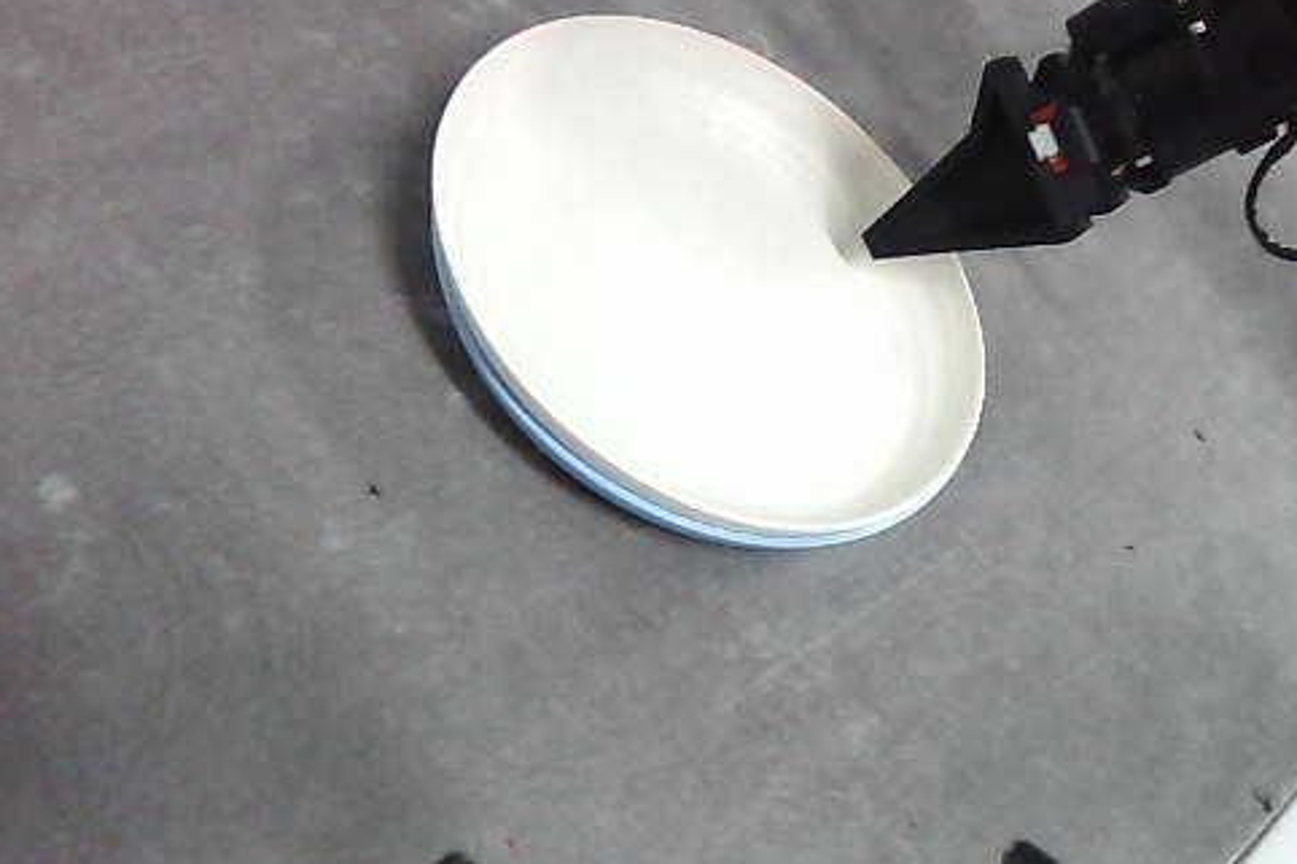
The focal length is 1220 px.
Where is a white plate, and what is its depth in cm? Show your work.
Location: (655, 200)
Edges: (483, 59), (925, 501)
Size in the image = sqrt((925 - 483)^2 + (501 - 59)^2) = 625 px
Physical size ≈ 21.1 cm
Distance from the camera = focal length * physical size / size in the image = 1220 * 21.1 / 625 = 41.2 cm
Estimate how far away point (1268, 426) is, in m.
0.557
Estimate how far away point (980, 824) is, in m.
0.400
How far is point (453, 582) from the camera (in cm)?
35.6
